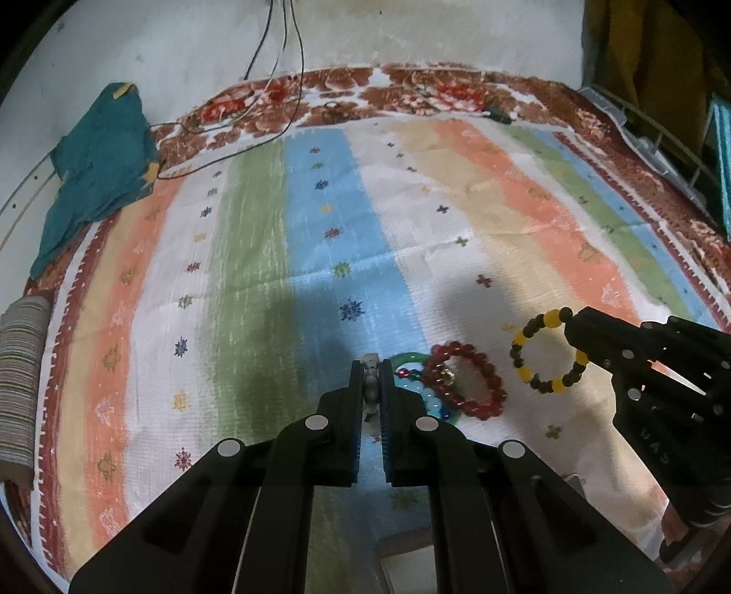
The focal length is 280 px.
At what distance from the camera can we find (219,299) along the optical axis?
0.278 metres

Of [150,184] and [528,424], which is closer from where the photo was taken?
[528,424]

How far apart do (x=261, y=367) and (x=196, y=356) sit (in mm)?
76

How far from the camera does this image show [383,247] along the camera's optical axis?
0.312 m

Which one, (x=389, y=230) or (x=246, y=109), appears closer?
(x=389, y=230)

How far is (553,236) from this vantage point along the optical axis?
1.051 ft

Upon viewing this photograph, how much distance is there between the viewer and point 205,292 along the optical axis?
0.284m

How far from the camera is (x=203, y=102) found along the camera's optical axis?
0.584m

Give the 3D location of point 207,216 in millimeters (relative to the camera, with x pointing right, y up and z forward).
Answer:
(-247, 129, 361)

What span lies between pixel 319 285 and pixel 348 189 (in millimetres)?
172

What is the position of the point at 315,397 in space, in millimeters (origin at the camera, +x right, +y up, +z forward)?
(-46, -80, 223)

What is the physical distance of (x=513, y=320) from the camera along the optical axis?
255 mm

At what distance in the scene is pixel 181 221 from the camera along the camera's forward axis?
14.25 inches

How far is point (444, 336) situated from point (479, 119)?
0.605 metres

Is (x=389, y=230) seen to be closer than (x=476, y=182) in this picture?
Yes

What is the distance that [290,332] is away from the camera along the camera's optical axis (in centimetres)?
25.8

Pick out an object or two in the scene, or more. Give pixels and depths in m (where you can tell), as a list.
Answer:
- bead bracelet (544, 357)
- bedspread (411, 220): 0.335 m

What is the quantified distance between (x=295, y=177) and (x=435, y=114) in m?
0.409
